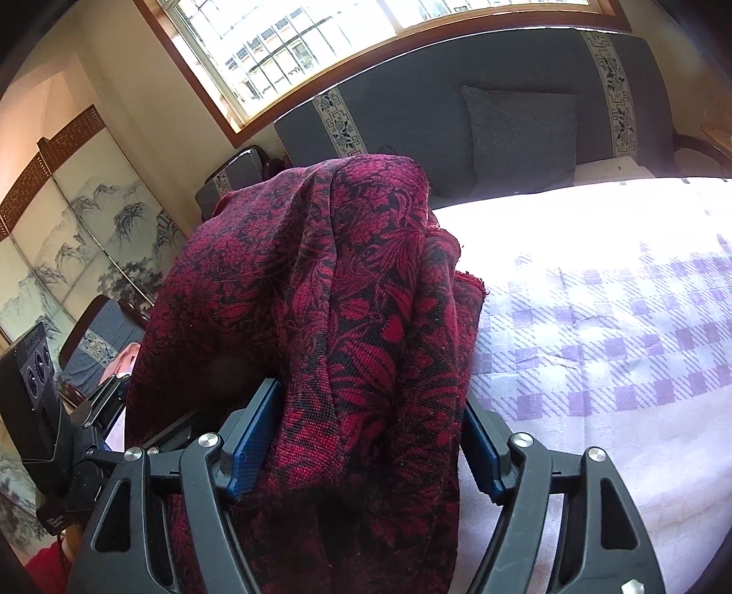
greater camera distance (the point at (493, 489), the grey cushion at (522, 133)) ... grey cushion at (522, 133)
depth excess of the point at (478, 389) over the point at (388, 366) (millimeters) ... 55
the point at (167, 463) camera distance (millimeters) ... 67
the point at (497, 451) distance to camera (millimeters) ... 73
